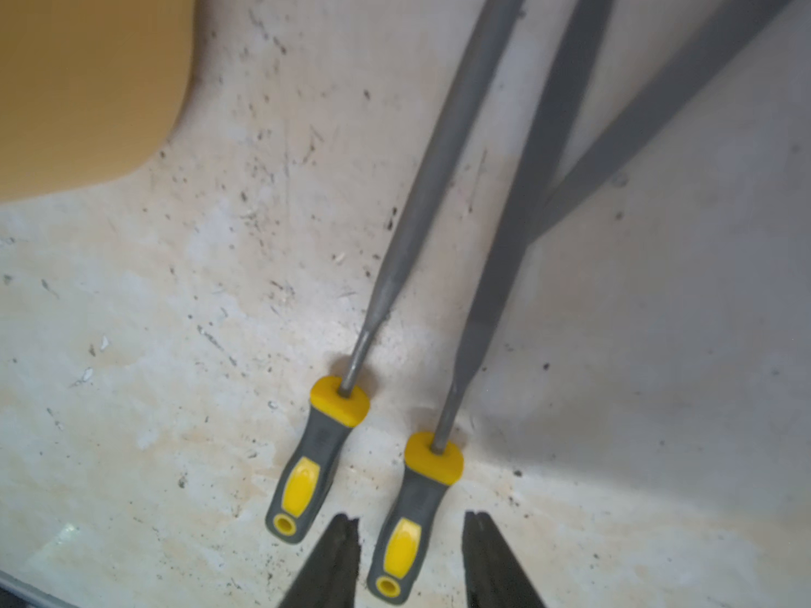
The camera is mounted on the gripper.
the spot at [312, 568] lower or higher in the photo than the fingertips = Lower.
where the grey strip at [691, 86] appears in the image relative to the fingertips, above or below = Above.
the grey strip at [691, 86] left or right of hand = Right.
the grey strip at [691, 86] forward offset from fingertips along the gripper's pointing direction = 1.2 centimetres.
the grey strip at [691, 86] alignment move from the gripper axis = Right 4.8 centimetres, then up 9.1 centimetres.
